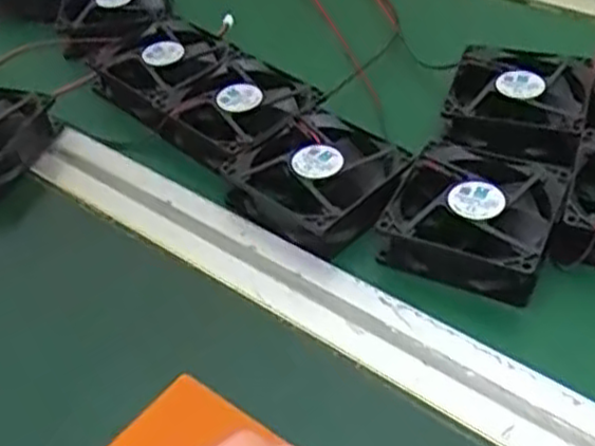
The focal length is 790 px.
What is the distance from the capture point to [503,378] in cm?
35.6

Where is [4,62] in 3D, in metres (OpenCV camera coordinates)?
(-0.209, -0.115, 0.561)

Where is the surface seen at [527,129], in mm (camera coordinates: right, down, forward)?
(136, -55, 473)

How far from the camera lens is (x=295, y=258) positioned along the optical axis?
1.363 feet

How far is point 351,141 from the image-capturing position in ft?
1.51

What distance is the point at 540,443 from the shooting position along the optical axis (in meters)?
0.33

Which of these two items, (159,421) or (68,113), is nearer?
(159,421)

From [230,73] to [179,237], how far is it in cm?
13.2

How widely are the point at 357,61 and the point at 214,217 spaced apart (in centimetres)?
16.3

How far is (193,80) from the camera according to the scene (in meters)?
0.52

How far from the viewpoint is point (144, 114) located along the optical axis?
0.52 meters

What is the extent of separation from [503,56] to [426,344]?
8.54 inches

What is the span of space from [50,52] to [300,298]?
11.83 inches

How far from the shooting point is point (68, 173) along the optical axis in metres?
0.49

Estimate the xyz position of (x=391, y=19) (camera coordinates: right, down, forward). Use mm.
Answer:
(69, -150, 586)

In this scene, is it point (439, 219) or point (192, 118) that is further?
point (192, 118)

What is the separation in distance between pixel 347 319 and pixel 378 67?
21.5 centimetres

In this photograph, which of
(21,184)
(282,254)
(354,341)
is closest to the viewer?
(354,341)

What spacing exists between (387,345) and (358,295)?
3.1cm

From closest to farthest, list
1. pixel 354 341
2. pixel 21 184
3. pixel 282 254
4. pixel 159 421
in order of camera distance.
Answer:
pixel 159 421 → pixel 354 341 → pixel 282 254 → pixel 21 184

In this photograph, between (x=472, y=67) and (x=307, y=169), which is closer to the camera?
(x=307, y=169)

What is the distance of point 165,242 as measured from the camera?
0.44m

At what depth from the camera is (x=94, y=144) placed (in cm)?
51.0
